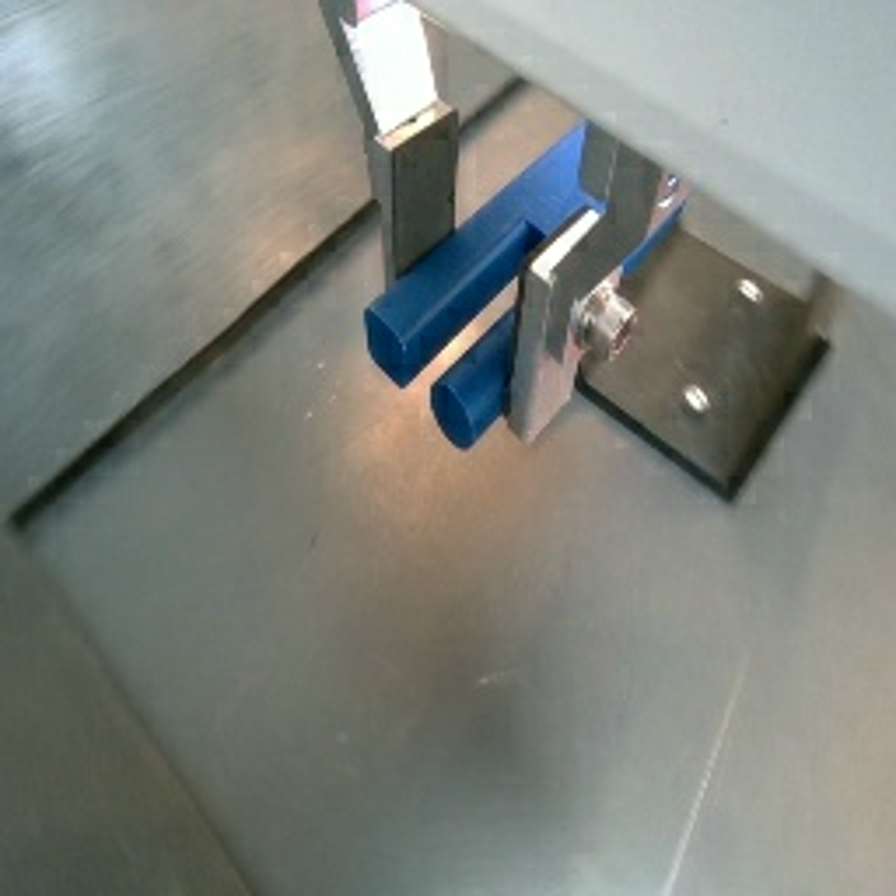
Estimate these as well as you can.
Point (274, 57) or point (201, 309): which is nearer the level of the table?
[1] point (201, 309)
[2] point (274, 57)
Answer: 1
